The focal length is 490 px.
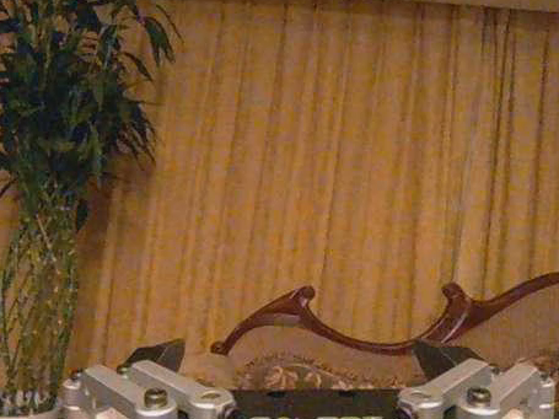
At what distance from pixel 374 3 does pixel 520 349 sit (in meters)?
1.789

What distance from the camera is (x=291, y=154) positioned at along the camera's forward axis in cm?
244.5

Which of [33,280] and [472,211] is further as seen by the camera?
[472,211]

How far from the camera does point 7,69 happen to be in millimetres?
1743

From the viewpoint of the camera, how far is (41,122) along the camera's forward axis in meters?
1.731

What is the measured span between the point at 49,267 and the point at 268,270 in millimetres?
1019

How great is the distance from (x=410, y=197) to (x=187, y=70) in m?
1.304

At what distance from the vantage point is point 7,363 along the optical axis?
5.966ft

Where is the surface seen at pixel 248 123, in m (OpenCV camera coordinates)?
(-0.155, -0.434, 2.474)

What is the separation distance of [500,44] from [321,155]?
3.442ft

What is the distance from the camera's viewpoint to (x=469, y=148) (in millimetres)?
2394

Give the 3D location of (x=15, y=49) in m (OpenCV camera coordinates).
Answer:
(-0.937, -0.567, 1.729)

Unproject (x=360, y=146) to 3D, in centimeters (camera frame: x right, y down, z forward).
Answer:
(40.5, -31.1, 243.3)

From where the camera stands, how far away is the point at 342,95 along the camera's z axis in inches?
96.95

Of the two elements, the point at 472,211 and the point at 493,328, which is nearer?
the point at 493,328

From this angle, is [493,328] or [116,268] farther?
[116,268]

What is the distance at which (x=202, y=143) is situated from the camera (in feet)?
8.137

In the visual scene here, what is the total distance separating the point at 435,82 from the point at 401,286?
1026 millimetres

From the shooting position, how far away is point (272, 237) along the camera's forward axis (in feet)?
7.948

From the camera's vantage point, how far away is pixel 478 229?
2.342 m

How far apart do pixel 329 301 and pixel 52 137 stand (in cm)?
144.0
